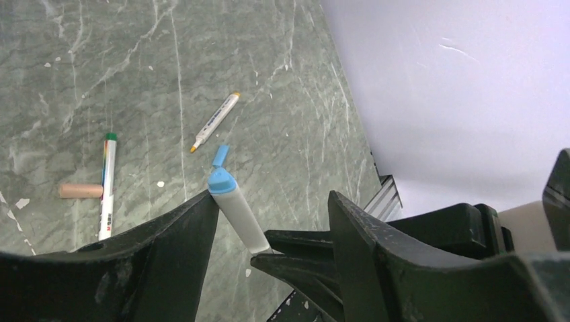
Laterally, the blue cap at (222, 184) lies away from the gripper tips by 2.1 cm to the left.
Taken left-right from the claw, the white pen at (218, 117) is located 7.8 cm to the left.
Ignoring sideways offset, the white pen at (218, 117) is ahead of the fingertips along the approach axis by 19.4 cm.
